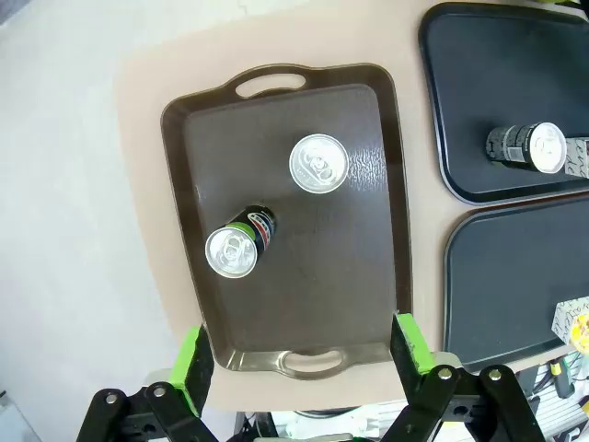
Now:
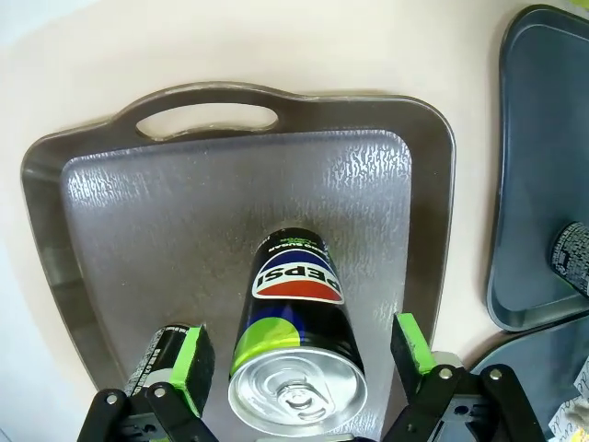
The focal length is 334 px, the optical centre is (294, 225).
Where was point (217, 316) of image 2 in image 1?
[278, 199]
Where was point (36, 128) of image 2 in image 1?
[166, 98]
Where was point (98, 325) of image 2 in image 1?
[197, 220]
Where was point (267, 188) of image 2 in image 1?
[303, 118]
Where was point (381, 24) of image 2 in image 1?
[352, 33]
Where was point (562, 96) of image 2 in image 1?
[469, 52]
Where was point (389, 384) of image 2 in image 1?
[393, 251]
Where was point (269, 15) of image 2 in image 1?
[296, 34]
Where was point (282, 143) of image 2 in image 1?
[309, 95]
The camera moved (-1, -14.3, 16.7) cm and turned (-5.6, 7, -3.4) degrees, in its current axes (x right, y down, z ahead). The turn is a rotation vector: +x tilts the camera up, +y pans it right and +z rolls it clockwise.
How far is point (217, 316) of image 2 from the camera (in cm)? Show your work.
Match in image 1: (278, 199)
Lens distortion: small
Corrected for the turn = (278, 199) rotated by (5.6, -7, 3.4) degrees = (239, 163)
Disparity in y = 163 − 316 = -153 px
Pixels from centre = 163 − 225 = -62 px
Depth = (focal length × move down − pixels from centre × move ahead) / disparity = (334 × (-14.3) − (-62) × 16.7) / (-153) = (-4776.2 − (-1035.4)) / (-153) = -3740.8 / (-153) = 24.4 cm
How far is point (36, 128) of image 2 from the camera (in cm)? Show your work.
Match in image 1: (166, 98)
Lens distortion: too large to triangulate
Depth by eye ≈ 19.0 cm
